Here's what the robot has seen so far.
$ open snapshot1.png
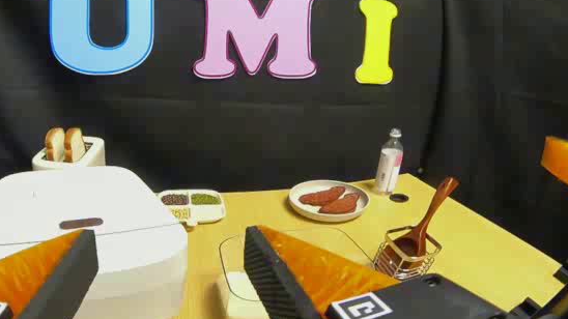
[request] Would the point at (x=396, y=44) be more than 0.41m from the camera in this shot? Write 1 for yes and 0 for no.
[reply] 1
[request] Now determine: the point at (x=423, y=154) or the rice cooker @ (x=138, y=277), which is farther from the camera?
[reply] The point at (x=423, y=154).
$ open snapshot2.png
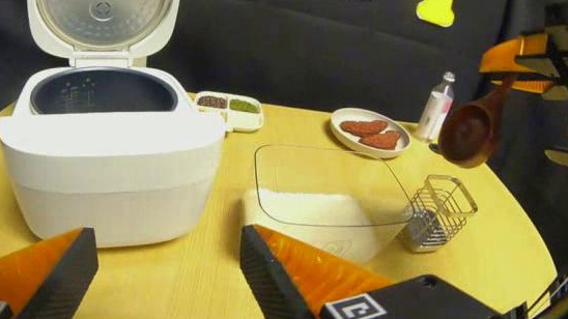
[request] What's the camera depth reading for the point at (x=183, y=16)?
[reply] 0.710m.
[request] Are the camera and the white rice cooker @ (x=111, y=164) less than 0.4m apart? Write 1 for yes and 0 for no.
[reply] 1
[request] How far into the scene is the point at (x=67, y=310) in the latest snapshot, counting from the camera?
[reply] 0.099m.
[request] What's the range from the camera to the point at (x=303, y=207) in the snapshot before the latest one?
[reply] 0.819m.
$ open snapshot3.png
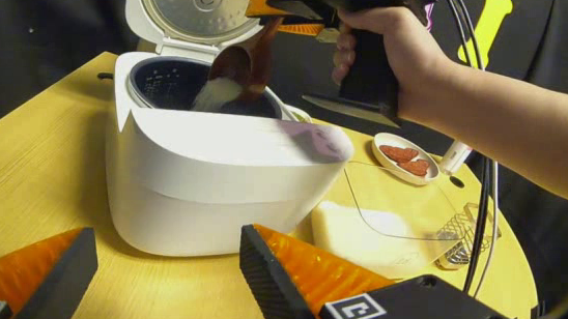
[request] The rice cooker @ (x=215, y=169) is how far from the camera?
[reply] 0.246m.
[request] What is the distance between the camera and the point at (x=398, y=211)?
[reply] 0.621m.
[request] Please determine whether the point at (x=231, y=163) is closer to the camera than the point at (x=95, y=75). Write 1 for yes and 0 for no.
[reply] 1
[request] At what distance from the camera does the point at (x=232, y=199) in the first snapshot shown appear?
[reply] 0.840m.
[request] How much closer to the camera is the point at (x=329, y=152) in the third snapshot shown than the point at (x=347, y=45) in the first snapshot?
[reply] 0.585m.
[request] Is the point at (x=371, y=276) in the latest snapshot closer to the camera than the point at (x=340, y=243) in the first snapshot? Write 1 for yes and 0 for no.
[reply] 1
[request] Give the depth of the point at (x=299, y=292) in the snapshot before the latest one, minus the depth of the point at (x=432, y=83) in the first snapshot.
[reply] -0.934m.
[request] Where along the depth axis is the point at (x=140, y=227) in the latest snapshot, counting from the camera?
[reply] 0.282m.
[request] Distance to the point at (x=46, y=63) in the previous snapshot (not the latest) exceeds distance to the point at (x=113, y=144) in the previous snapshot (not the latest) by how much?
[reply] 0.458m.
